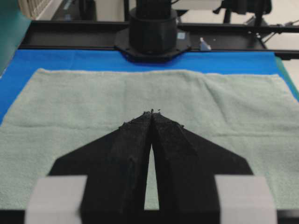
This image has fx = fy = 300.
Tell me the distance from the camera to the surface at (15, 201). (in inches) -> 3.4 inches
Determine the distance from the surface at (246, 148) to the surface at (27, 194). (in inches) -> 3.2 inches
6.9 inches — is the surface at (14, 203) closer than that to the camera? Return a boolean. -> true
Looking at this photo, what's the depth of the surface at (14, 202)? (in inches) -> 3.4 inches
Compared with the surface at (246, 148), is the surface at (18, 187) closer to the camera? Return a boolean. -> true
